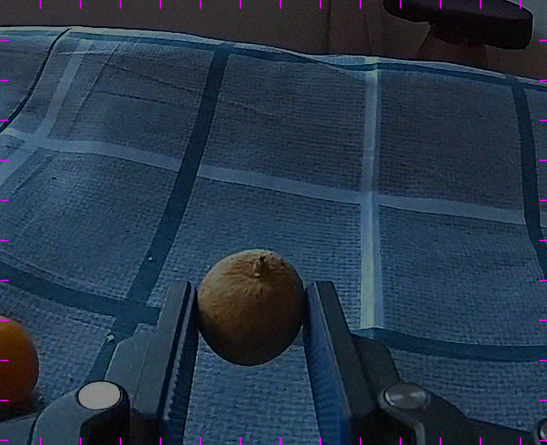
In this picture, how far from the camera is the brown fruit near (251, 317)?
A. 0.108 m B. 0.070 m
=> A.
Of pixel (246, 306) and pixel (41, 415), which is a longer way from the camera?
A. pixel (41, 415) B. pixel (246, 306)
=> B.
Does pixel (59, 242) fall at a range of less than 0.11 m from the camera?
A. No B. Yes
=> A.
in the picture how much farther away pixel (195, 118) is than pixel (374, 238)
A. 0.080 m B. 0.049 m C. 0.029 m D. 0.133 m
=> B.
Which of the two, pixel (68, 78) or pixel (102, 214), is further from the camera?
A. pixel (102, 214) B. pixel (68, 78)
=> B.
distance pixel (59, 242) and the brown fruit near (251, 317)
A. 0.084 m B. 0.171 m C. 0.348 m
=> B.
